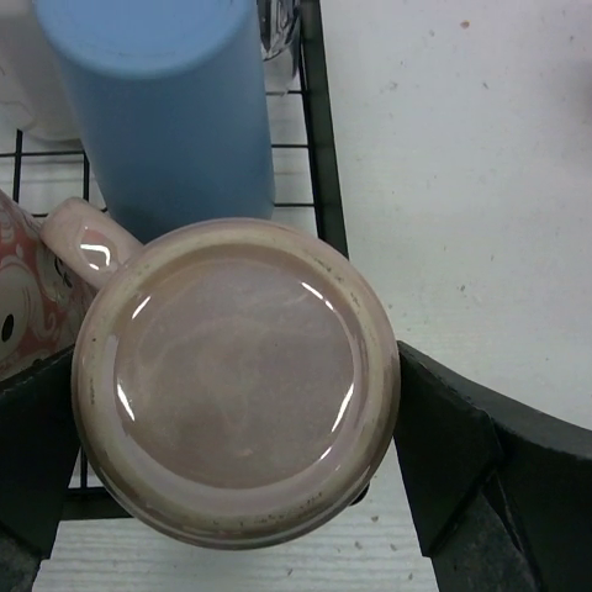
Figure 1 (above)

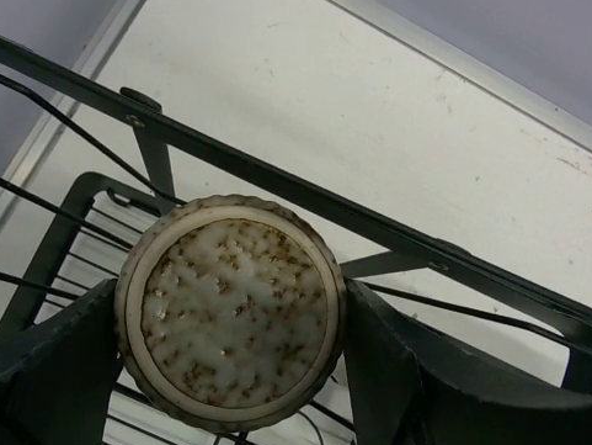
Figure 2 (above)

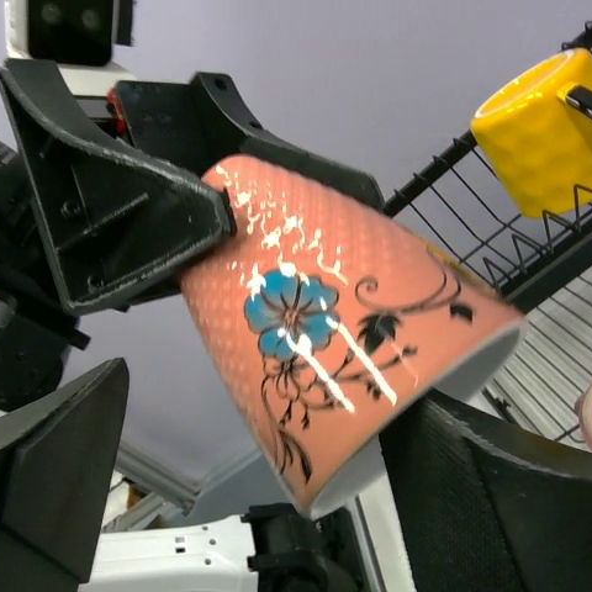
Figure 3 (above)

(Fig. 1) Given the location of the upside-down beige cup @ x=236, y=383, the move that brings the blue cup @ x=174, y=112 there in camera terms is 1.9 centimetres to the right, 7.2 centimetres down and 2.3 centimetres back.
